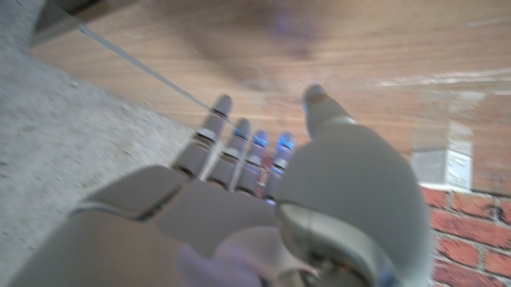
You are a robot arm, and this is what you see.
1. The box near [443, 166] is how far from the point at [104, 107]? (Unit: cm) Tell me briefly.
Estimated: 62.7 cm.
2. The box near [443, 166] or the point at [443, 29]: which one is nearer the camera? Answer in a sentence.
It looks like the point at [443, 29] is nearer.
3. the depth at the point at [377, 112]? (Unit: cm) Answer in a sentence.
I'd estimate 21.5 cm.
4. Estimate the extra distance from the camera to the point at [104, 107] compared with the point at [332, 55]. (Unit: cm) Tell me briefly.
23.5 cm.
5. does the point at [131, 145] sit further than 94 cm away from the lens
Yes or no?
no
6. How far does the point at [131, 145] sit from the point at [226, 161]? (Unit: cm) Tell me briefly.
approx 42.3 cm
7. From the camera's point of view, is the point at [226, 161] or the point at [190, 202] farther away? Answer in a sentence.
The point at [226, 161] lies farther out.
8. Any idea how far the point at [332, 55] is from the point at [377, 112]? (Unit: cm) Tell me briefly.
Somewhere around 11.7 cm.
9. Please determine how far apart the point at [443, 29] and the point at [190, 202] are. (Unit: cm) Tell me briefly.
About 15.9 cm apart.
